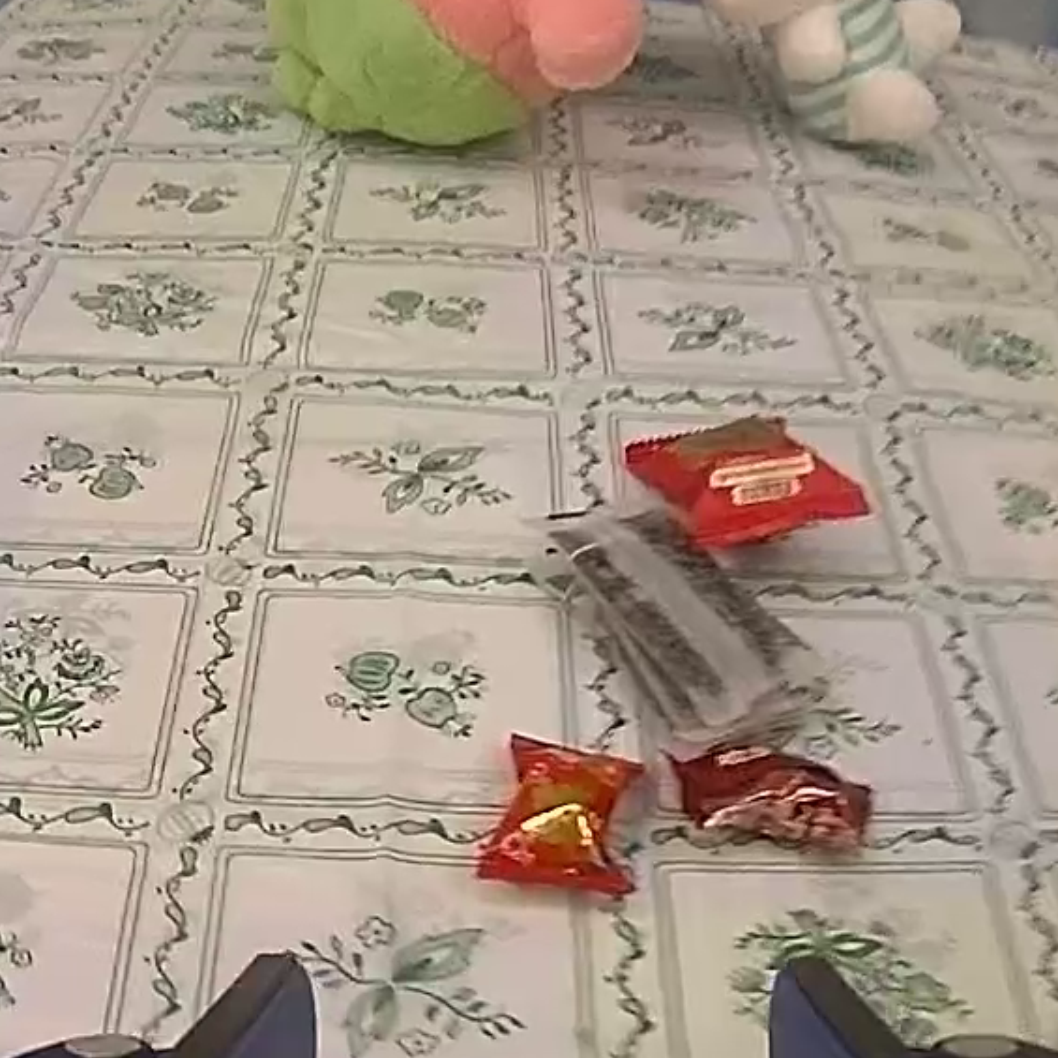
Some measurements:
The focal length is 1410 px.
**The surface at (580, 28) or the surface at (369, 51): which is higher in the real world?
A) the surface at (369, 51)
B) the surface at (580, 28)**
B

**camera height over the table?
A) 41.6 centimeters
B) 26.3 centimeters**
B

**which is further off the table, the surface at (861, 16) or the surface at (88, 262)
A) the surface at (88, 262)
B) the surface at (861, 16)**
B

